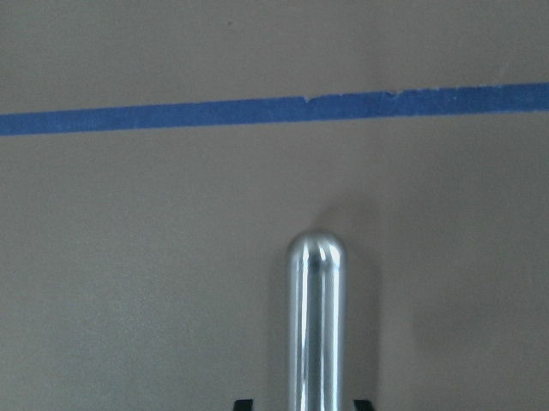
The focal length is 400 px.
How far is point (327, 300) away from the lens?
6.51 inches

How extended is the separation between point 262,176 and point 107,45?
85mm

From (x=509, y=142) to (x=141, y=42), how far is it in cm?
14.8

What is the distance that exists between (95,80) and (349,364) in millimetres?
167

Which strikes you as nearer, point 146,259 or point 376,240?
point 376,240

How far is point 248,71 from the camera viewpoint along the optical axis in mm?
158

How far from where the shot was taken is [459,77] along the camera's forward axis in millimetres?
144

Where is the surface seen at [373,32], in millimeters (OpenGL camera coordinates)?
(36, 64, -146)

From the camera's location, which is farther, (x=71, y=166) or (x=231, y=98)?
(x=71, y=166)

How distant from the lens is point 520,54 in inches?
5.45

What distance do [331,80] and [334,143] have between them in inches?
0.95

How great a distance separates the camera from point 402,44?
145mm

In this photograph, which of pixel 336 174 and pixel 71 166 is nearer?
pixel 336 174

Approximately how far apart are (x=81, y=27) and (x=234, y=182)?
0.299 feet

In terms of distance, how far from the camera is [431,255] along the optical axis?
0.161 metres

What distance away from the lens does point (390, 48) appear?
146 mm

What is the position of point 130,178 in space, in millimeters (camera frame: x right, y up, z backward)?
(-65, 13, -180)

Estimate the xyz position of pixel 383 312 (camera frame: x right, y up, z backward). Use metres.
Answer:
(0.046, -0.045, -0.169)

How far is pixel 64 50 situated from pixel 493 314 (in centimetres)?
21.1

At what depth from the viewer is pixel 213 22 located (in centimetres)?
15.6

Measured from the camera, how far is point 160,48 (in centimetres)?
16.3
